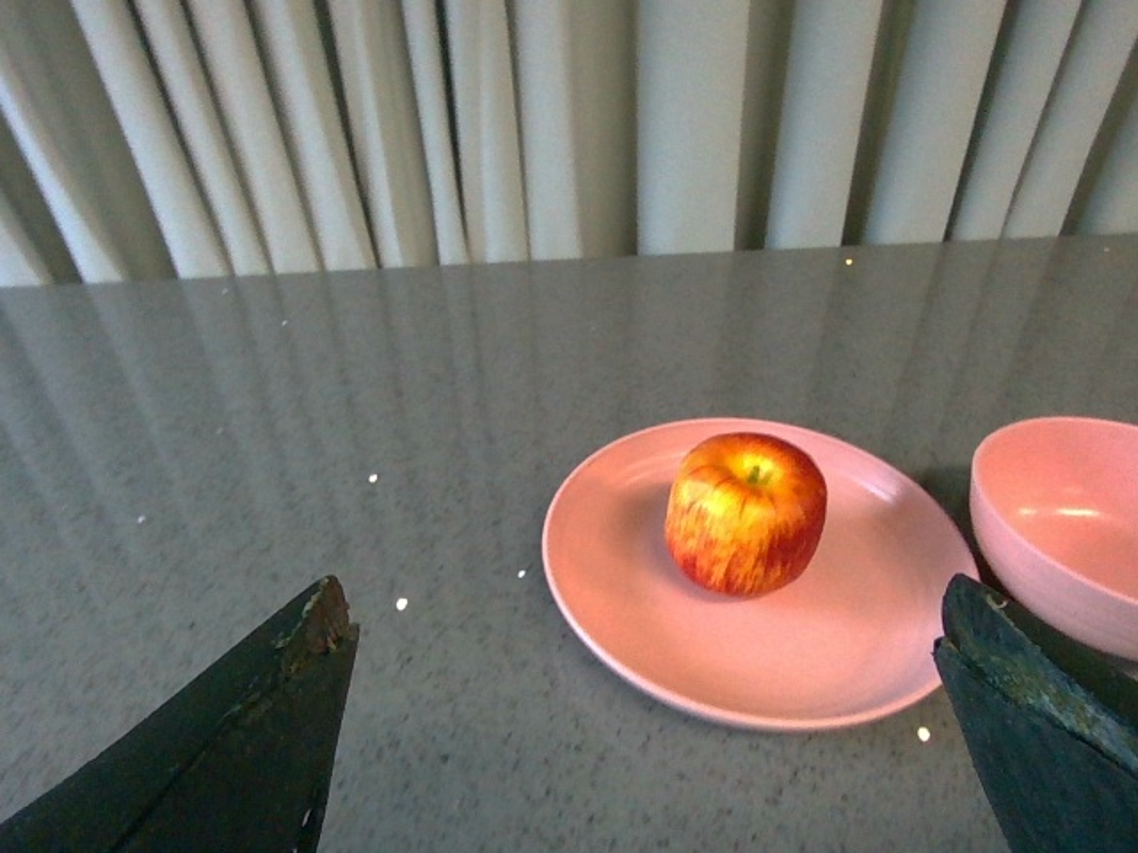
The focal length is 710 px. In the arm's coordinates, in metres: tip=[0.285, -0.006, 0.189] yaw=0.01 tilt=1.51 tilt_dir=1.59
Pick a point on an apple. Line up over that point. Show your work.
Apple: pixel (745, 510)
Where the gripper would land: below the image
Offset right in the image ≈ 0.063 m
Offset up in the image ≈ 0.151 m
Image right, in the arm's axes = (cos(yaw), sin(yaw)) = (cos(0.01), sin(0.01)) = (1.000, 0.010)
Image up, in the arm's axes = (-sin(yaw), cos(yaw)) = (-0.010, 1.000)
Move = offset right × image right + offset up × image up = 0.063 × (1.000, 0.010) + 0.151 × (-0.010, 1.000) = (0.061, 0.152) m
Target = tip + move = (0.285, -0.006) + (0.061, 0.152) = (0.346, 0.146) m
Distance to move = √(0.061² + 0.152²) = 0.164 m
Lined up to begin with (within 0.02 m)? 0.164 ≥ 0.02, so no
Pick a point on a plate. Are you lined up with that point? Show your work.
Plate: pixel (801, 660)
Where the gripper would land: below the image
Offset right in the image ≈ 0.088 m
Offset up in the image ≈ 0.125 m
Image right, in the arm's axes = (cos(yaw), sin(yaw)) = (cos(0.01), sin(0.01)) = (1.000, 0.010)
Image up, in the arm's axes = (-sin(yaw), cos(yaw)) = (-0.010, 1.000)
Move = offset right × image right + offset up × image up = 0.088 × (1.000, 0.010) + 0.125 × (-0.010, 1.000) = (0.087, 0.126) m
Target = tip + move = (0.285, -0.006) + (0.087, 0.126) = (0.372, 0.120) m
Distance to move = √(0.087² + 0.126²) = 0.153 m
Lined up (within 0.02 m)? 0.153 ≥ 0.02, so no
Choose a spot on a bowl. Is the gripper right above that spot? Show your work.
Bowl: pixel (1064, 525)
Where the gripper would land: below the image
Offset right in the image ≈ 0.242 m
Offset up in the image ≈ 0.202 m
Image right, in the arm's axes = (cos(yaw), sin(yaw)) = (cos(0.01), sin(0.01)) = (1.000, 0.010)
Image up, in the arm's axes = (-sin(yaw), cos(yaw)) = (-0.010, 1.000)
Move = offset right × image right + offset up × image up = 0.242 × (1.000, 0.010) + 0.202 × (-0.010, 1.000) = (0.240, 0.204) m
Target = tip + move = (0.285, -0.006) + (0.240, 0.204) = (0.525, 0.198) m
Distance to move = √(0.240² + 0.204²) = 0.315 m
Lined up (within 0.02 m)? 0.315 ≥ 0.02, so no
